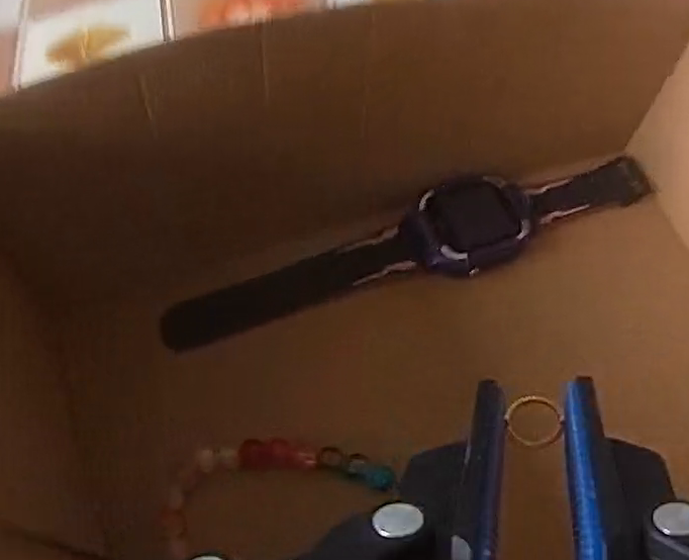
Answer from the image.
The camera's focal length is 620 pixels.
From where the picture was taken, the spot at x=37, y=155 is about 173 millimetres away.
From the spot at x=37, y=155 to the spot at x=195, y=52 it is 58 millimetres.
The distance between the camera and the spot at x=300, y=60 comes out to 184 millimetres.
